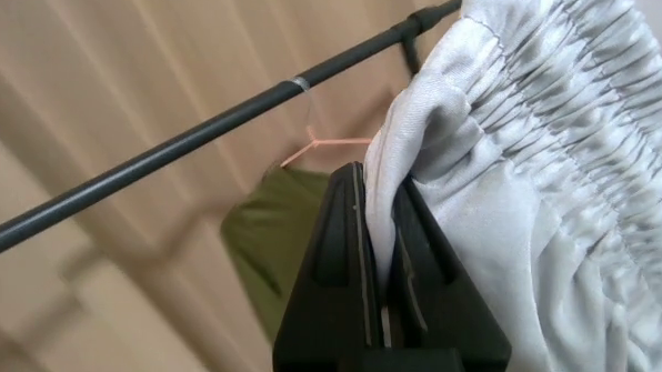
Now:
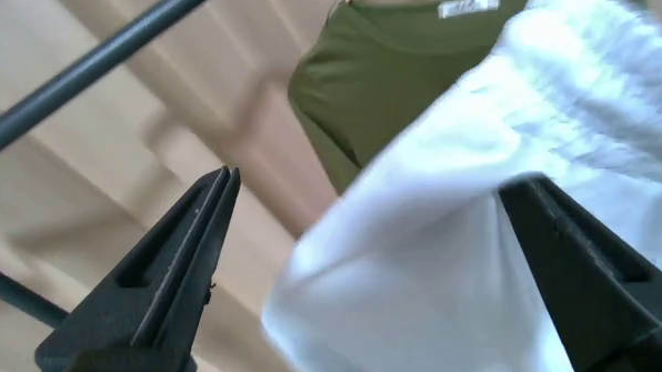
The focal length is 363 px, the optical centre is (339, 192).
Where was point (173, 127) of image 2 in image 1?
[95, 263]
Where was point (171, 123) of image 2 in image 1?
[94, 260]
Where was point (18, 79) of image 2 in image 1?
out of view
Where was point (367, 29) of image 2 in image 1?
[296, 189]
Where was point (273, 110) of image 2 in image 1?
[203, 242]
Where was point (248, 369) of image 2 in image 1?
out of view
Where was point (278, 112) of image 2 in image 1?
[207, 243]
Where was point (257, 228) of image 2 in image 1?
[170, 363]
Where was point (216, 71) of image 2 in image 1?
[149, 204]
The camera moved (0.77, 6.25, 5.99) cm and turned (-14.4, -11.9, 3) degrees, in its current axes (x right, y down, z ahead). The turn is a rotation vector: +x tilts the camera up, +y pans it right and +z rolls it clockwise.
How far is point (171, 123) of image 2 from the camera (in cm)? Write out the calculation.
Same point in image 1: (94, 260)
Lens distortion: small
Without the rotation = (94, 260) rotated by (14.4, 11.9, -3) degrees = (196, 175)
Shift in y = 175 - 123 = 52 px
Pixels from centre = 175 - 192 = -17 px
Depth = (focal length * move down - pixels from centre * move ahead) / shift = (363 * 6.25 - (-17) * 5.99) / 52 = (2268.75 - (-101.83)) / 52 = 2370.58 / 52 = 45.6 cm
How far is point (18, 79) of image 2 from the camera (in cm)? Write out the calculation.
Same point in image 1: out of view, so can't triangulate
Depth ~ 45.2 cm
